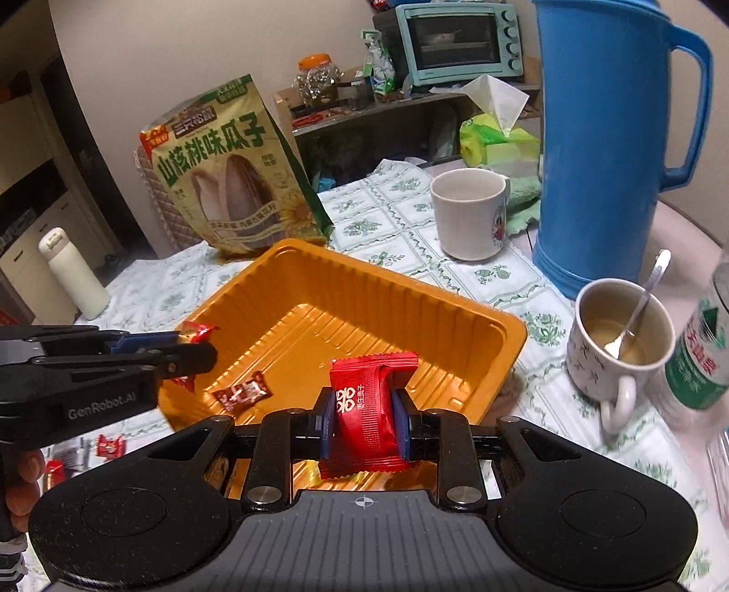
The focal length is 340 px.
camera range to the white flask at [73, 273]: 18 inches
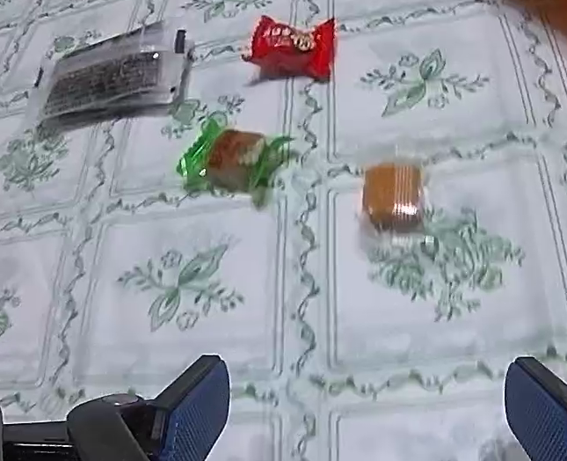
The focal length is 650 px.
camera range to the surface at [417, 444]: 8 inches
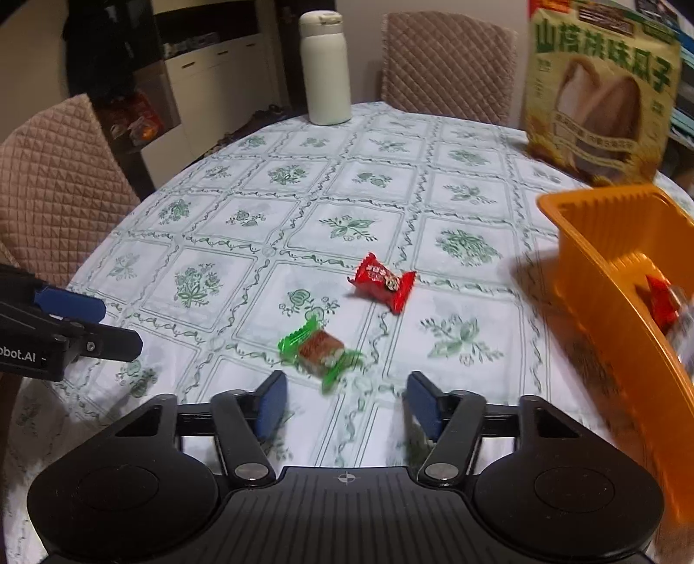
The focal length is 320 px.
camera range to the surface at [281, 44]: 90 inches
